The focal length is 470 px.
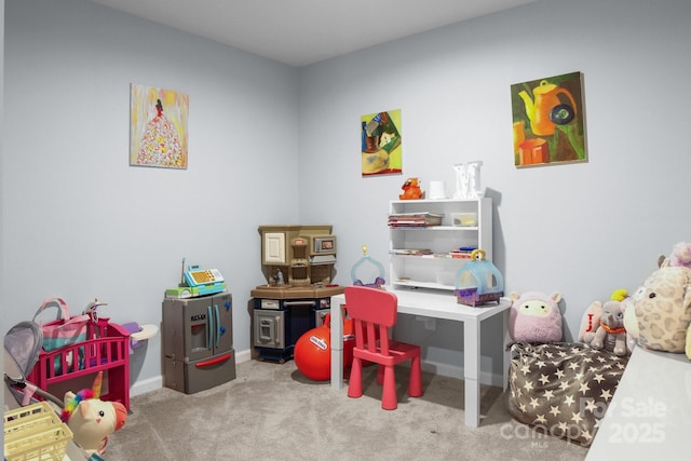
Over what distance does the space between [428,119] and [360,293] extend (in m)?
1.48

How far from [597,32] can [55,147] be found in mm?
3378

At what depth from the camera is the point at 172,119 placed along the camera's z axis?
344 cm

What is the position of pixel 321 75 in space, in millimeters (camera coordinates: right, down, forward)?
(-220, -1410, 4266)

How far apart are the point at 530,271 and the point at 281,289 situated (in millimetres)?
1893

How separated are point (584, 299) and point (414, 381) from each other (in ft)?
3.92

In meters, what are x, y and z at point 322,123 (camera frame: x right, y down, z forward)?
(-0.21, -0.97, 4.25)

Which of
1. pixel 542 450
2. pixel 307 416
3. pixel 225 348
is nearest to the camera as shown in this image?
pixel 542 450

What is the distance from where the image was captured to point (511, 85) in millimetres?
3174

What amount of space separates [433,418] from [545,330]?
87cm

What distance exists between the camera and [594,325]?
109 inches

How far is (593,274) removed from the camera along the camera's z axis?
114 inches

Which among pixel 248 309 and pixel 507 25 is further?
pixel 248 309

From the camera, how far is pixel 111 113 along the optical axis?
3.13 m

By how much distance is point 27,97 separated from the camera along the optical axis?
9.05ft

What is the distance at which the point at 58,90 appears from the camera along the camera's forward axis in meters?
2.89

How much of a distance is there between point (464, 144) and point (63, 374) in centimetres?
296

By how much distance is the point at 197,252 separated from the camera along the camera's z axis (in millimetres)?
3621

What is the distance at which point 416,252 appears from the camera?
3449 millimetres

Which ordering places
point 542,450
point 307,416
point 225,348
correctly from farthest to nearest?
point 225,348
point 307,416
point 542,450

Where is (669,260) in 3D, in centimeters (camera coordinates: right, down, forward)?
(155, 14, 225)

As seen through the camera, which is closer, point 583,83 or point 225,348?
point 583,83
